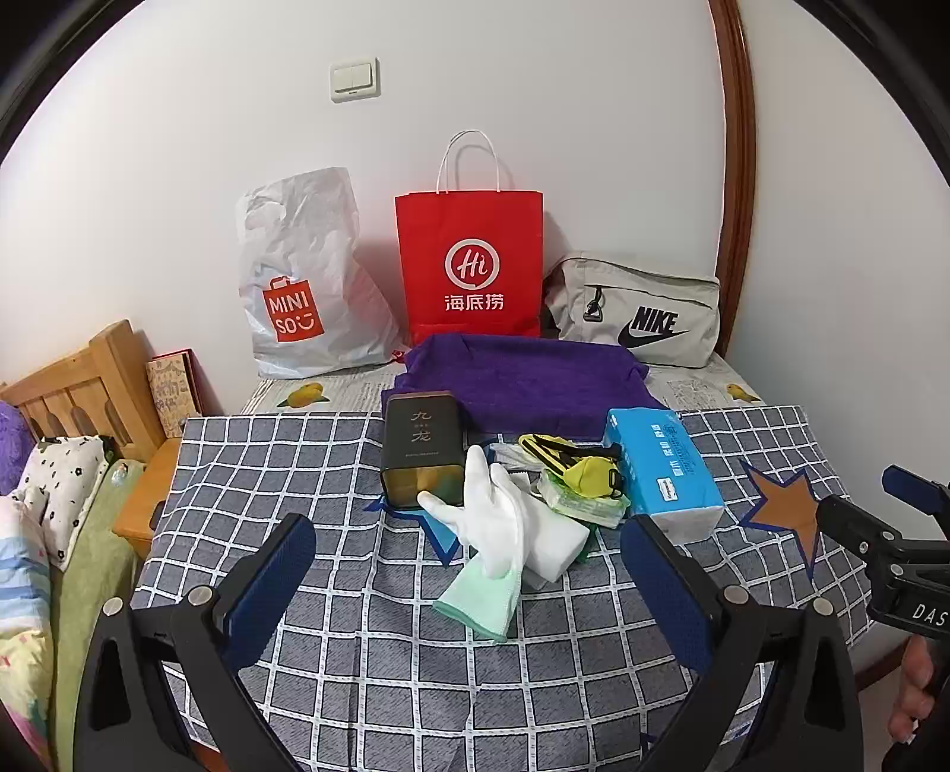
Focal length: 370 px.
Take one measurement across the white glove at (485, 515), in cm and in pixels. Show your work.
Actual size ≈ 6.7 cm
Edge pixels: (459, 541), (516, 486)
Apparent size = √((516 - 459)² + (541 - 486)²) = 79 px
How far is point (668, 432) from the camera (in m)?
0.35
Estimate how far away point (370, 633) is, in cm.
24.1
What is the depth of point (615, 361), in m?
0.56
